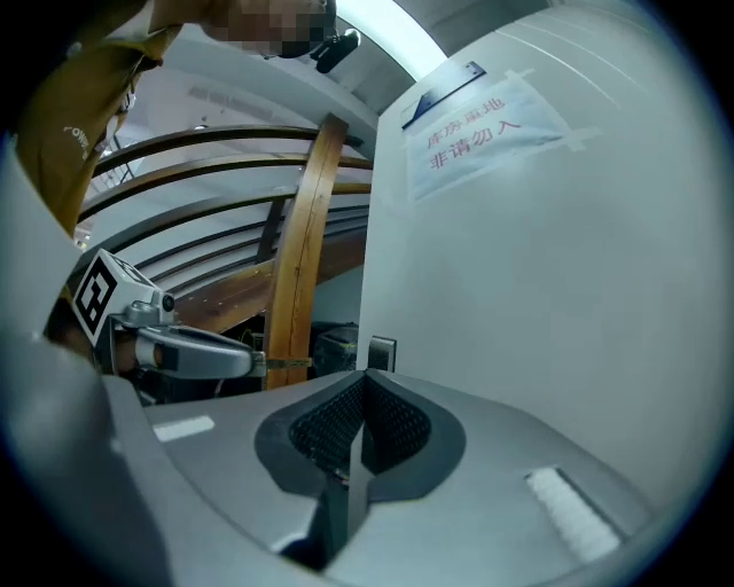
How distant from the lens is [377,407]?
0.092 metres

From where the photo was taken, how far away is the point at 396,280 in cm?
35.7

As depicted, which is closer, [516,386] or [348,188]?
[516,386]

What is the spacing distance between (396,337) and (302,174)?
801 mm

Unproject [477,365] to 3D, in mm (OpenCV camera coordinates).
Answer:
(150, 102, 203)

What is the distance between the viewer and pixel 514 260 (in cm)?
18.2

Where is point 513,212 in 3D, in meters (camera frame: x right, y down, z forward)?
(0.198, -0.106, 0.183)

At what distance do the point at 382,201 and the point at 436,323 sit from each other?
343 mm

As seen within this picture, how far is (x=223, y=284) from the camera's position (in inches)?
21.97

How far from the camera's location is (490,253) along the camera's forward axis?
20.9cm

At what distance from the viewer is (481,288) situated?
216 millimetres

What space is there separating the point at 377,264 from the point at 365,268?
0.169ft

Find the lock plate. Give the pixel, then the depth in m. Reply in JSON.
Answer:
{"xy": [381, 352], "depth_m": 0.338}

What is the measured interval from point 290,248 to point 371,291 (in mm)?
399

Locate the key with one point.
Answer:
(288, 364)

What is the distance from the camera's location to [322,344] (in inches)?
47.01

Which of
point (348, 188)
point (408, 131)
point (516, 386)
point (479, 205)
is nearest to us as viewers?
point (516, 386)

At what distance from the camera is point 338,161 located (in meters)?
0.809

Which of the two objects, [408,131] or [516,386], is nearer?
[516,386]
